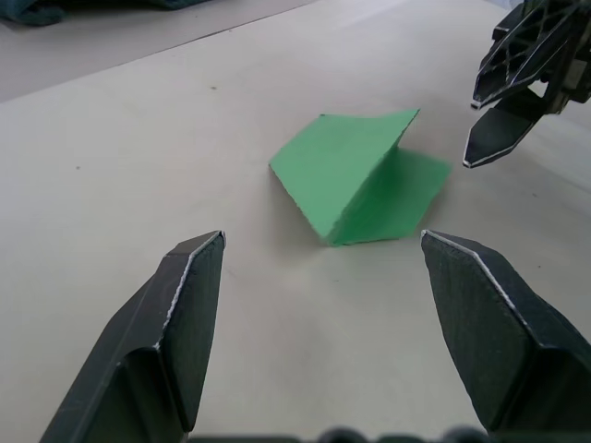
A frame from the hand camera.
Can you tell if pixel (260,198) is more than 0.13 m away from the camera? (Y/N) Y
